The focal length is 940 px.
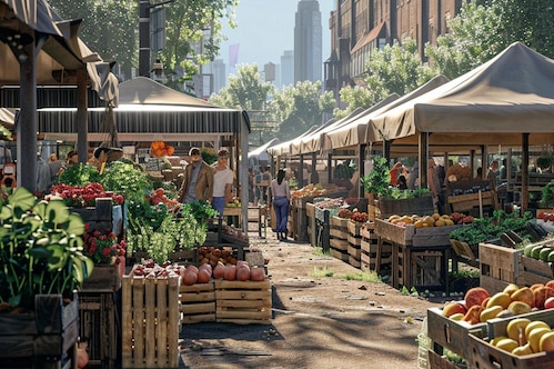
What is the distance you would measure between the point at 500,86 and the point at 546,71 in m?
1.08

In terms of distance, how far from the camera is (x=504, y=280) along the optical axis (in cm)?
1083

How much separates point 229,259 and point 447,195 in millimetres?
5776

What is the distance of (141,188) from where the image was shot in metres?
11.3

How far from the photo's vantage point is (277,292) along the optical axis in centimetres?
1400

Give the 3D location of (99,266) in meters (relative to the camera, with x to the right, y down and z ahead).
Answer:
(-1.58, 0.73, 8.35)

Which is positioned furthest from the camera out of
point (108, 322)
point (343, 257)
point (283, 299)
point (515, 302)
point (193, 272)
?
point (343, 257)

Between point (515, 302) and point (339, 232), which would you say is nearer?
point (515, 302)

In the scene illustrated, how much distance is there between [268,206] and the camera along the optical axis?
33.0 m

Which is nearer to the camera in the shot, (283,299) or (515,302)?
(515,302)

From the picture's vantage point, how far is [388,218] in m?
15.4

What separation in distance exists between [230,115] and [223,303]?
18.7 ft

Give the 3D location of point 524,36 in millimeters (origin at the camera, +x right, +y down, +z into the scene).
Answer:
(9301, -5567, 35475)

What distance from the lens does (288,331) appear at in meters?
10.5

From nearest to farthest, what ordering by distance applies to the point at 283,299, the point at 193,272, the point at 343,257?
the point at 193,272 < the point at 283,299 < the point at 343,257

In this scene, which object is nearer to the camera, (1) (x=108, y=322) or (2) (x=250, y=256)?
(1) (x=108, y=322)

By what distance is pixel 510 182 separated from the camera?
2334 centimetres

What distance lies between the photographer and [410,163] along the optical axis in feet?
186

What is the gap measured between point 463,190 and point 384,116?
2.49 m

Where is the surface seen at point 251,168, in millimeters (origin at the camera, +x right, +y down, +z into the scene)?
(-1394, -878, 51319)

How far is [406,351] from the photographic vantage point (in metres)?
9.39

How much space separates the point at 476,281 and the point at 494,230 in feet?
5.13

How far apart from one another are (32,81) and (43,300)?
3736 millimetres
